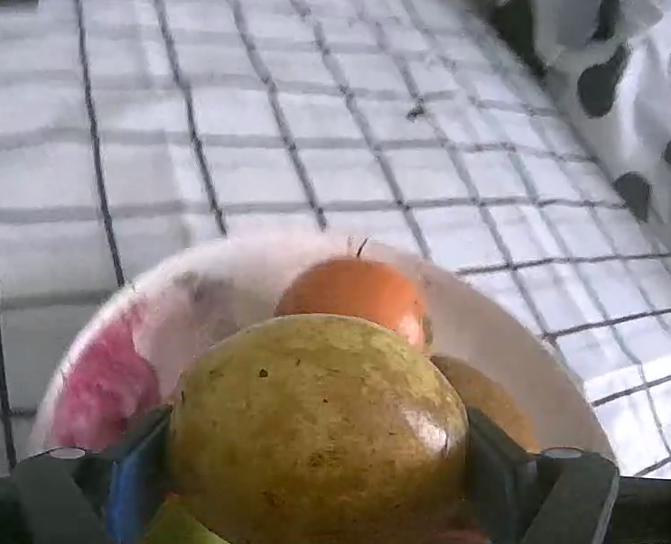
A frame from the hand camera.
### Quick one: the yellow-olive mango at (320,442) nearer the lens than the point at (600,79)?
yes

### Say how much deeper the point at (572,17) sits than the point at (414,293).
Roughly 241 mm farther from the camera.

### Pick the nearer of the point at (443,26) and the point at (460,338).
The nearer one is the point at (460,338).

